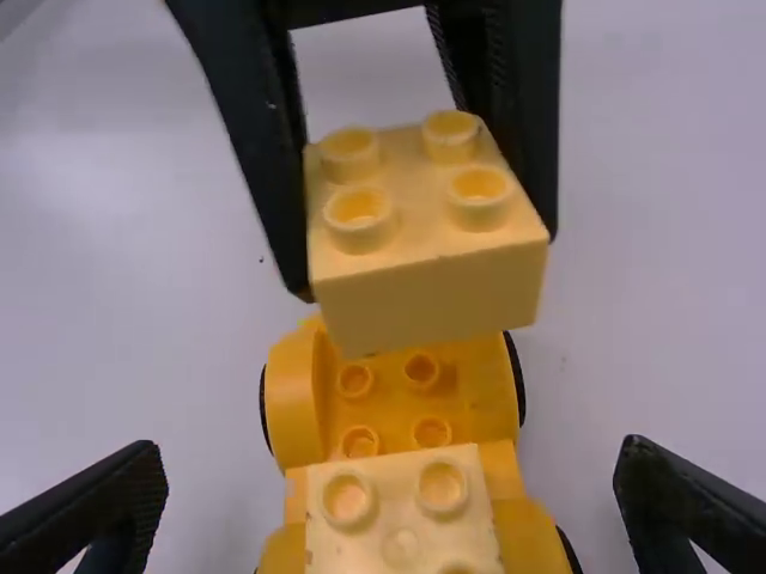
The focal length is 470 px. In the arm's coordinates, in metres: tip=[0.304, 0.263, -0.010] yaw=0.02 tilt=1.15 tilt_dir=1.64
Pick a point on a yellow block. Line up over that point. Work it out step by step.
Yellow block: pixel (431, 293)
Spot straight below the gripper: (387, 464)
Gap right in the image ~ 0.011 m
Gap up in the image ~ 0.008 m
Image right, in the arm's axes = (cos(yaw), sin(yaw)) = (cos(0.02), sin(0.02)) = (1.000, 0.020)
Image up, in the arm's axes = (-sin(yaw), cos(yaw)) = (-0.020, 1.000)
Move = gap right * image right + gap up * image up = 0.011 * (1.000, 0.020) + 0.008 * (-0.020, 1.000) = (0.011, 0.008) m
New position = tip + move = (0.304, 0.263) + (0.011, 0.008) = (0.315, 0.271) m
Distance to move = sqrt(0.011**2 + 0.008**2) = 0.014 m
Already lined up (within 0.02 m)? 0.014 < 0.02, so yes
